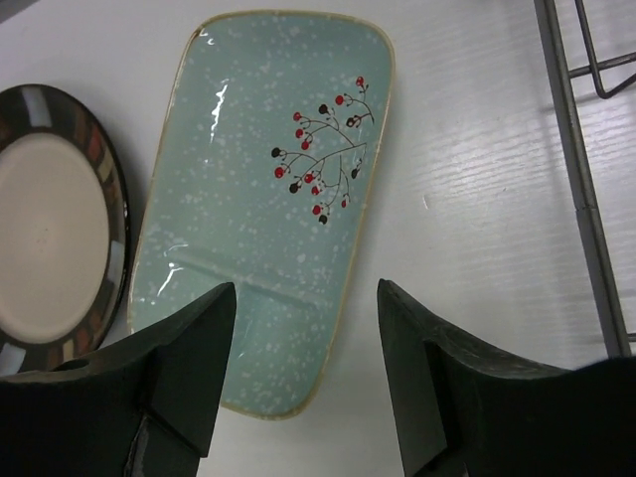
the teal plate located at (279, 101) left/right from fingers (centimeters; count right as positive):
-1.8
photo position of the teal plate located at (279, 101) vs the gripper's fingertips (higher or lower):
higher
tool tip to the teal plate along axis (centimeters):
12.9
